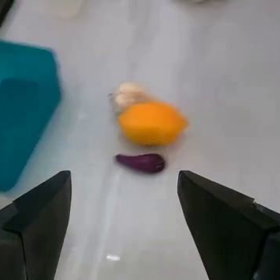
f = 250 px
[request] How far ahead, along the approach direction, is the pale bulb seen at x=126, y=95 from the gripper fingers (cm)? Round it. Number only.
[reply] 21
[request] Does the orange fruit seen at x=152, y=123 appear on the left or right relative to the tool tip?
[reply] right
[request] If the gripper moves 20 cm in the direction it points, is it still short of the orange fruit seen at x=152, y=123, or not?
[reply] no
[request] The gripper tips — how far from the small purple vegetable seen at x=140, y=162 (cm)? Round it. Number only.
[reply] 18
